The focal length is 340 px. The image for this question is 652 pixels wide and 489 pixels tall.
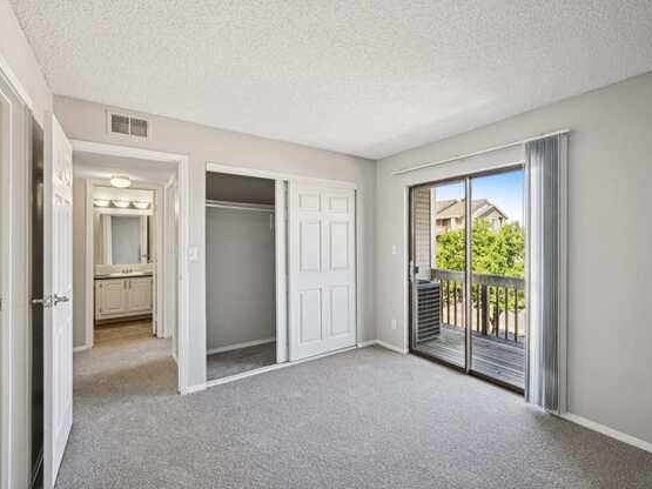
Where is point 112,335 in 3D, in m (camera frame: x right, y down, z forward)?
(-3.14, 1.34, 5.21)

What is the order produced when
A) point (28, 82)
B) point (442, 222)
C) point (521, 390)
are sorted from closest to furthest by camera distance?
point (28, 82) → point (521, 390) → point (442, 222)

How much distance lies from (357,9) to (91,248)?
4636 millimetres

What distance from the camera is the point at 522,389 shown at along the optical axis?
299cm

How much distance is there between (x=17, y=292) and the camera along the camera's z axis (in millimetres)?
1835

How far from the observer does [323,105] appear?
2813mm

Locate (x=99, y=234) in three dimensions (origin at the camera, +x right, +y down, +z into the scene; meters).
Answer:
(-3.85, -0.17, 6.04)

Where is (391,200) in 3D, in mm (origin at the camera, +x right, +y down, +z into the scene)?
(856, -566, 4336)

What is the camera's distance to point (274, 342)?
4.67 meters

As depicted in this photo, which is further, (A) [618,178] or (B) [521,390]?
(B) [521,390]

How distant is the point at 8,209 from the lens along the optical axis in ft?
5.75

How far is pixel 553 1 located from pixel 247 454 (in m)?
3.05

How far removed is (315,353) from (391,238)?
1.70 metres

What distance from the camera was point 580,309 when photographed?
252 centimetres

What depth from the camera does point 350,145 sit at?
12.9 ft

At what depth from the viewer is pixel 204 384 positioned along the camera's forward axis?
329cm

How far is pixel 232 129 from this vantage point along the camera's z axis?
344 cm

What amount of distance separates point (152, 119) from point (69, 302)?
1.64m

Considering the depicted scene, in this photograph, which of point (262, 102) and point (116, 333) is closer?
point (262, 102)

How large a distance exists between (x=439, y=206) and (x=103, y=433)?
146 inches

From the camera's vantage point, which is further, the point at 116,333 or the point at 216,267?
the point at 116,333

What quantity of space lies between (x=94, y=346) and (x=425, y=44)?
5.20 metres

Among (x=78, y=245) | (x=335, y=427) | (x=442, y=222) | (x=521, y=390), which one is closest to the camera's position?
(x=335, y=427)
